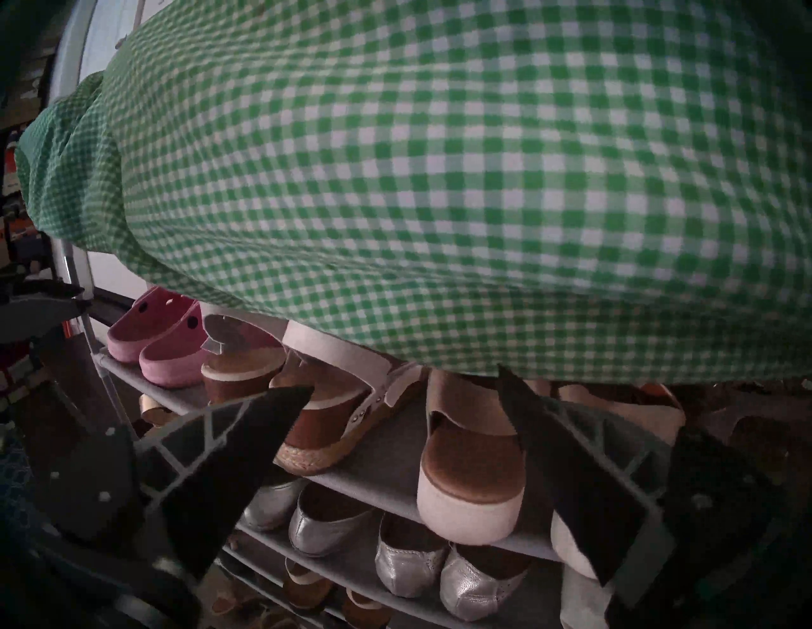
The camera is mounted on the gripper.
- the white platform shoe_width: 6.2 cm
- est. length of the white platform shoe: 9.5 cm
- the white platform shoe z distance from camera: 15.7 cm
